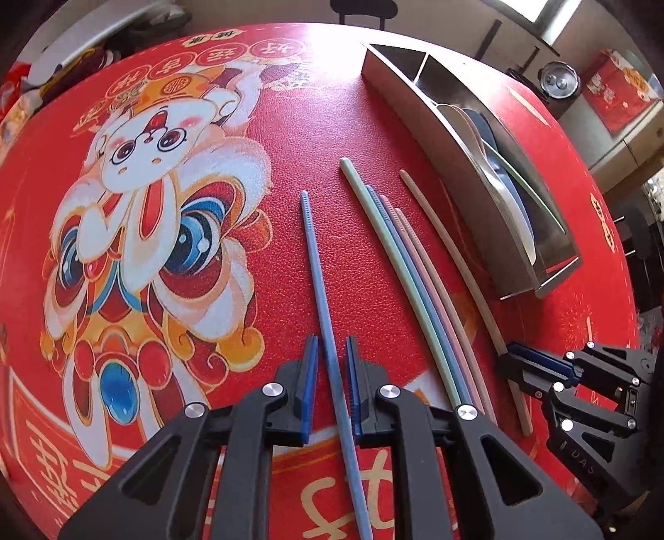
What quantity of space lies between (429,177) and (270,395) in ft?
0.599

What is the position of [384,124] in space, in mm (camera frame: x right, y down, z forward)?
(47, -133, 192)

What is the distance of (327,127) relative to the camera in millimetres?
180

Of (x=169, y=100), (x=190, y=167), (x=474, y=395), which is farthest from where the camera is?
(x=169, y=100)

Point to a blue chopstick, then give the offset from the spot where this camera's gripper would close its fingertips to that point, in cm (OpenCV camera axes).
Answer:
(319,283), offset (-0.5, -3.1, 1.0)

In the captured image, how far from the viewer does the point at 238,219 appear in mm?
147

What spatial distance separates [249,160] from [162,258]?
89mm

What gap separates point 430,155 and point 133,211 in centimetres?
23.2

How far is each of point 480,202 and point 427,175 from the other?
0.051 metres

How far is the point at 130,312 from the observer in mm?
120

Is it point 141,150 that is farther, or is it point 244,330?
point 141,150

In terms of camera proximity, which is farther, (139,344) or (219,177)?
(219,177)

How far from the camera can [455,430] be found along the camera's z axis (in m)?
0.062

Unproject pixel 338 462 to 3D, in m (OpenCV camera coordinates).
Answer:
(0.005, 0.102, 0.113)

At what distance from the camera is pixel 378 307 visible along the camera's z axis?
0.142 metres

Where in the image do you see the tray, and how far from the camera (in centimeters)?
[456,137], 14.2 centimeters

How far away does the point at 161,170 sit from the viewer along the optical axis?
0.150m

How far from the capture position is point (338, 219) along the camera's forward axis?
0.156m

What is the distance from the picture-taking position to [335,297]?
0.461 ft
